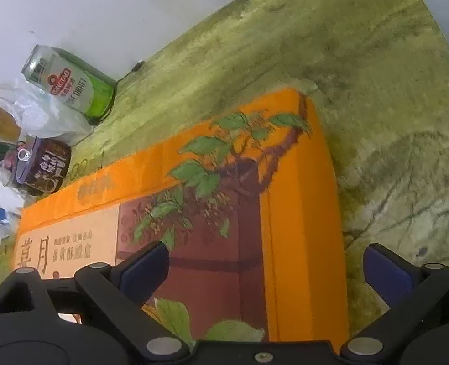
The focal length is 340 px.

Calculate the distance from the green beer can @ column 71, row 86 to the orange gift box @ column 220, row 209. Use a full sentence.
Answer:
Going straight from the green beer can @ column 71, row 86 to the orange gift box @ column 220, row 209 covers 40.6 centimetres.
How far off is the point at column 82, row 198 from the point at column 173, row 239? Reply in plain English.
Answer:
Straight-line distance, the point at column 173, row 239 to the point at column 82, row 198: 13.4 centimetres.
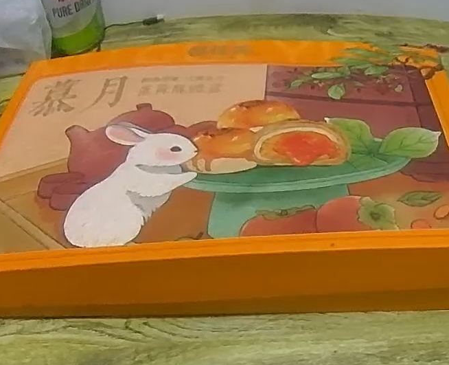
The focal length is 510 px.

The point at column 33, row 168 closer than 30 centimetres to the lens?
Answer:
No
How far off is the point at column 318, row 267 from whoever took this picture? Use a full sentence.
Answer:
The camera's distance to the point at column 318, row 267 comes out to 29.1 centimetres.
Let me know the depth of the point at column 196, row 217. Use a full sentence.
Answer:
The range from the camera to the point at column 196, row 217 is 31.5 centimetres.
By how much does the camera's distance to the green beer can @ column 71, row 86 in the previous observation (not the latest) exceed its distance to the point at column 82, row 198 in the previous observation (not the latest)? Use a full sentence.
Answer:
Relative to the camera, the green beer can @ column 71, row 86 in the previous observation (not the latest) is deeper than the point at column 82, row 198 in the previous observation (not the latest) by 18.2 centimetres.
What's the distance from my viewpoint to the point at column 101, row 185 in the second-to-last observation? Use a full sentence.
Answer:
In camera coordinates, the point at column 101, row 185 in the second-to-last observation has a depth of 29.2 centimetres.
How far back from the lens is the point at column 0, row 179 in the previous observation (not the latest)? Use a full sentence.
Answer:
The point at column 0, row 179 in the previous observation (not the latest) lies at roughly 61.3 centimetres from the camera.
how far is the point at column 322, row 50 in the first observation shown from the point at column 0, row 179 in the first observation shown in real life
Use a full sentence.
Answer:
The vector from the point at column 0, row 179 in the first observation shown to the point at column 322, row 50 in the first observation shown has a length of 66.6 centimetres.
